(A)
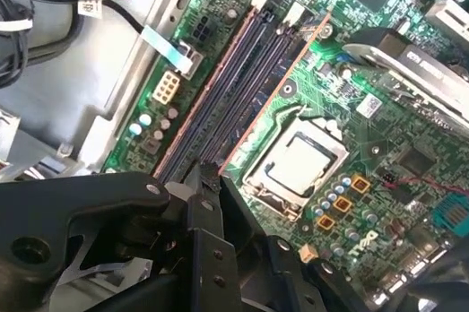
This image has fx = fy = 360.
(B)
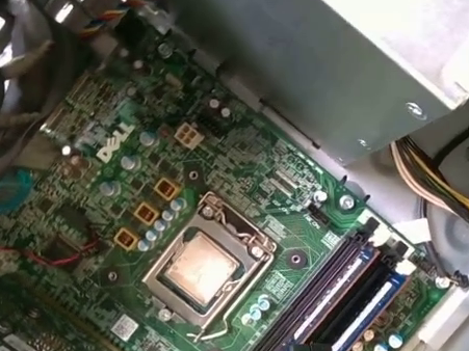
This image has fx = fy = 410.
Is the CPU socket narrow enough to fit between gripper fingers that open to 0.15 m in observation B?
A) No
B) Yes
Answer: B) Yes
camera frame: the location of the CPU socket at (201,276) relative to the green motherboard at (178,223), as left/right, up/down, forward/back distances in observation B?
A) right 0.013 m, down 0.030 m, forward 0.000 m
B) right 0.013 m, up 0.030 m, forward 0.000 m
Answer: A) right 0.013 m, down 0.030 m, forward 0.000 m
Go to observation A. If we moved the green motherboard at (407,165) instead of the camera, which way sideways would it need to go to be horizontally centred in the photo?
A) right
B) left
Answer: B) left
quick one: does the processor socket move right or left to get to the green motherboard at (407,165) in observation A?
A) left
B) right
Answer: B) right
